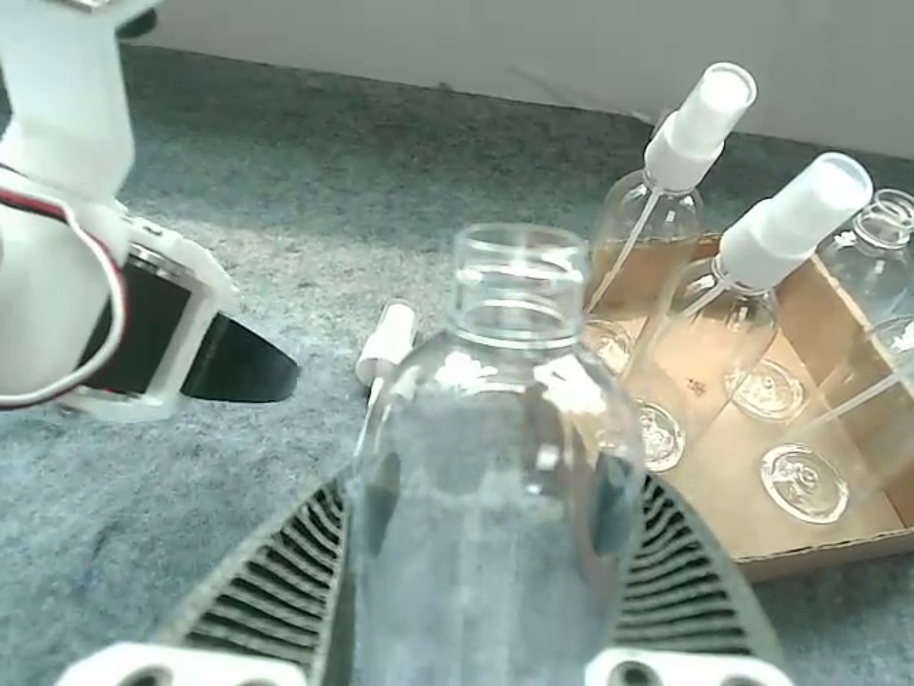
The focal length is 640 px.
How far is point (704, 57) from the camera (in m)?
0.43
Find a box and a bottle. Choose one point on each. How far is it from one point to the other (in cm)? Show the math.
Box: pixel (737, 450), depth: about 28.7 cm
Bottle: pixel (709, 332), depth: about 22.5 cm
Gap across the image: about 6.2 cm
Depth gap = 28.7 - 22.5 = 6.2 cm
Straight-line distance = sqrt(gap across the image^2 + depth gap^2) = sqrt(6.2^2 + 6.2^2) = 8.8 cm
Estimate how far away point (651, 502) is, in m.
0.11
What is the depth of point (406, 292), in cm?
32.5
